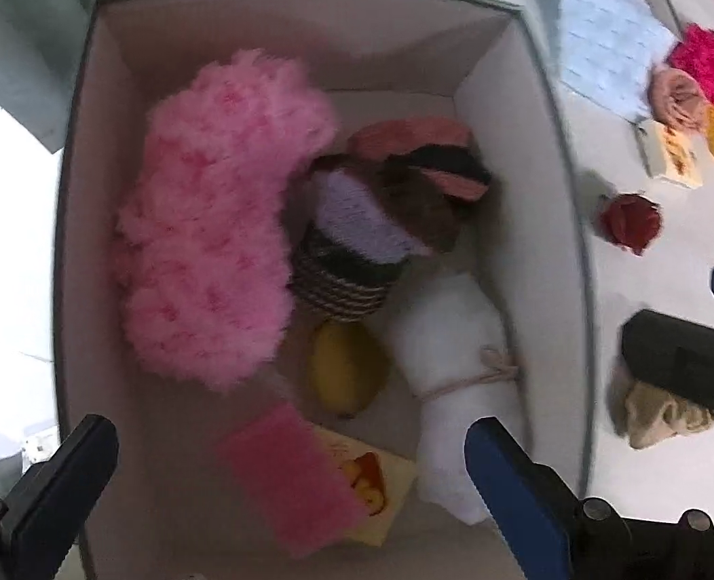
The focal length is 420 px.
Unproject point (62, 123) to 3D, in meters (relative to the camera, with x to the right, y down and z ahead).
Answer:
(-0.564, -0.338, 0.626)

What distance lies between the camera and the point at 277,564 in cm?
18.6

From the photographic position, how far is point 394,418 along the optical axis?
0.22 metres

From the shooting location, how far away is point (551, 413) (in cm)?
17.4

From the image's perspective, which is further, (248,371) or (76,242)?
(248,371)

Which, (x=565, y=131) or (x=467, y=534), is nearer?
(x=565, y=131)

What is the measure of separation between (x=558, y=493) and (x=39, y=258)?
0.93m

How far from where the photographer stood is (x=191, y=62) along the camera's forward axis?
18.0 centimetres

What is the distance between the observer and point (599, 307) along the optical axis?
0.874ft

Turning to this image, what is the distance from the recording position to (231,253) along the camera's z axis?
0.16 m

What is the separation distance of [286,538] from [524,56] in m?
0.26

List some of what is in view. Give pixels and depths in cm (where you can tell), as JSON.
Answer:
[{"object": "beige cloth", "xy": [659, 418]}, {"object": "peach roll", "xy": [679, 96]}, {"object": "grey-rimmed box", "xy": [523, 59], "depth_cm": 17.2}, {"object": "light blue cloth", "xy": [605, 39], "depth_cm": 27.2}]

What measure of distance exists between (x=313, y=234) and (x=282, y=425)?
0.282 ft

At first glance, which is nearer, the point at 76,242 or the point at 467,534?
the point at 76,242

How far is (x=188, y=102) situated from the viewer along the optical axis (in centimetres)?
15.3

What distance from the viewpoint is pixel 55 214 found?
11.3 centimetres

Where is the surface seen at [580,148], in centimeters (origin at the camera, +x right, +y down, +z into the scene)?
(17.7, -10.8, 27.9)

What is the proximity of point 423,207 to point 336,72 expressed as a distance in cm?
10.9
